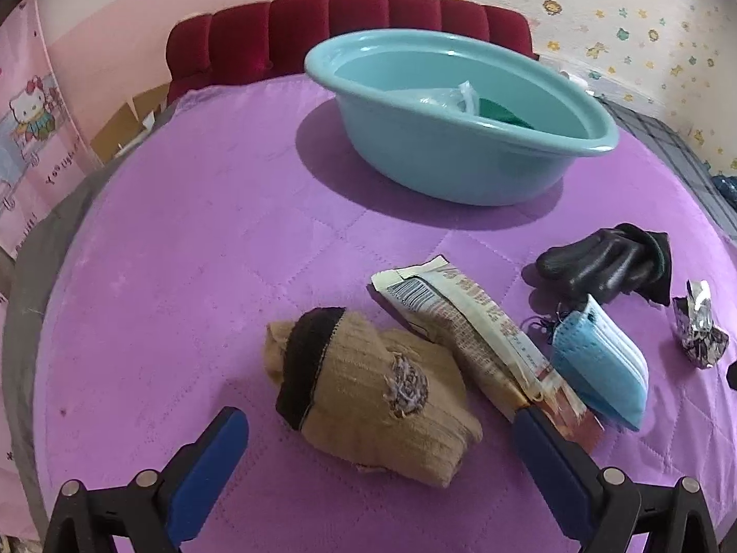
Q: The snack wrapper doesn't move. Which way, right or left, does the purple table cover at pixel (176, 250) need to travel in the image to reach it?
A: right
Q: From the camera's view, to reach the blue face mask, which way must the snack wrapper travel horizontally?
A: right
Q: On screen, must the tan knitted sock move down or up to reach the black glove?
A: up
